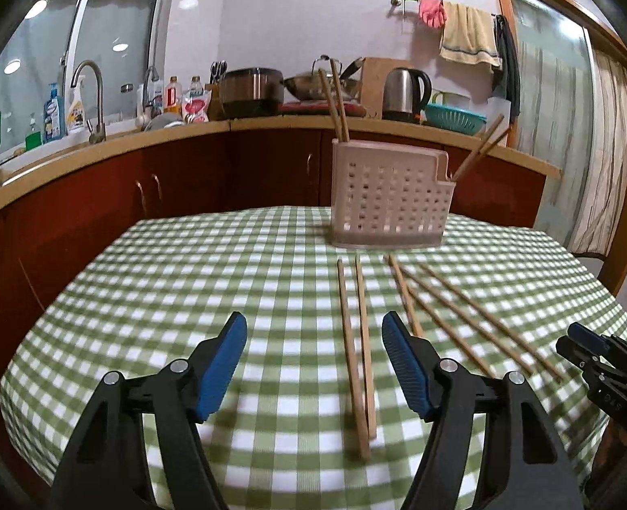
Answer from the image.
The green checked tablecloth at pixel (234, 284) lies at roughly 28 cm from the camera.
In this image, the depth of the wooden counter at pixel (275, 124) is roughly 74 cm.
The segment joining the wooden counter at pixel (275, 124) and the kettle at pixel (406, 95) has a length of 48 cm.
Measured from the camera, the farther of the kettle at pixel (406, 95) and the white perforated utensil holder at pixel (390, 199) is the kettle.
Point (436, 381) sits 7 cm from the camera.
